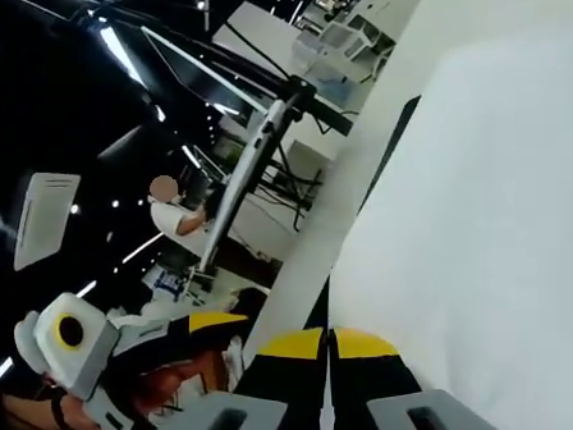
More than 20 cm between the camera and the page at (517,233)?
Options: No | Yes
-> No
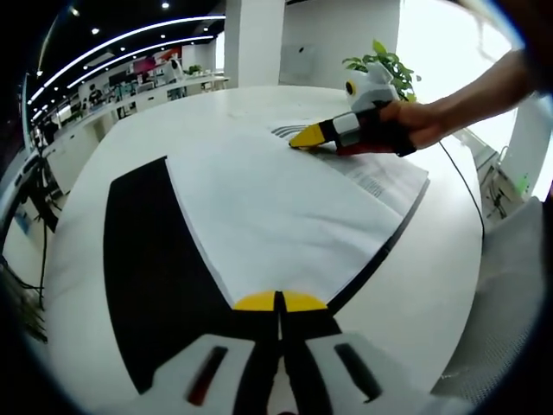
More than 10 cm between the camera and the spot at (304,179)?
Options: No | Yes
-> Yes
